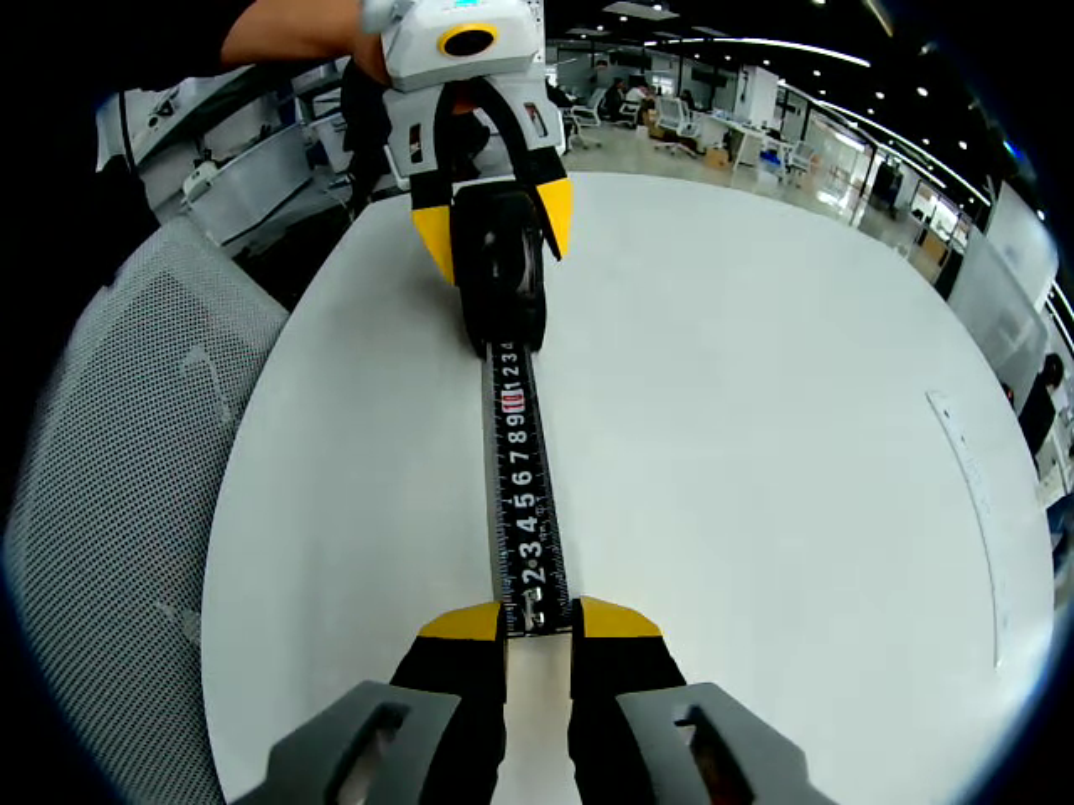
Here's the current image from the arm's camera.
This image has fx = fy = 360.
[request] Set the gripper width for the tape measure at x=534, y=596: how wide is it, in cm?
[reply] Approx. 2.4 cm.
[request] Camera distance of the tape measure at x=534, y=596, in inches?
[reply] Approx. 4.5 in.
